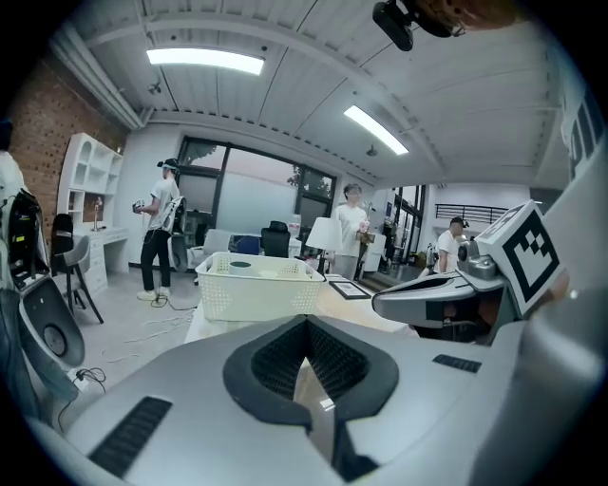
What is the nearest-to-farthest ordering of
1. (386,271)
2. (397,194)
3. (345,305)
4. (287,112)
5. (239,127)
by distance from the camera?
(345,305), (287,112), (239,127), (386,271), (397,194)

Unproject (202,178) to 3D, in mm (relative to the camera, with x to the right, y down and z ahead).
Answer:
(-1925, -1283, 2279)

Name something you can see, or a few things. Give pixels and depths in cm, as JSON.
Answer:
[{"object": "basket", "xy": [255, 293], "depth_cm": 34.8}]

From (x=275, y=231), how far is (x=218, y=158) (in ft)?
6.414

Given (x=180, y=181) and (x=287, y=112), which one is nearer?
(x=287, y=112)

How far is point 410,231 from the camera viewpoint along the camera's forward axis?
5.784 meters

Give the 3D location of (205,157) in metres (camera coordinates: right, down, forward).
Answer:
(-1.908, -1.735, 2.227)

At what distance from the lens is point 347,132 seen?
2.078 meters

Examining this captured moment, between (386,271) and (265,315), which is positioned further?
(386,271)

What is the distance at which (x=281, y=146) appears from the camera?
8.072 feet

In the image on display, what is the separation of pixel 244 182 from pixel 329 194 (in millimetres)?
2041

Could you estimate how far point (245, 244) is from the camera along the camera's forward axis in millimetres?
2367

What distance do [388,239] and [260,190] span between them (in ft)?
11.717

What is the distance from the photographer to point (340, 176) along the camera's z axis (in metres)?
3.353

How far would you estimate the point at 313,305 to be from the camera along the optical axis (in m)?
0.420

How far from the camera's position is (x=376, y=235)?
133.36 inches

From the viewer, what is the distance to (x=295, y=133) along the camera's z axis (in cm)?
235.3

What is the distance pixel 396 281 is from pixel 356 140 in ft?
10.928
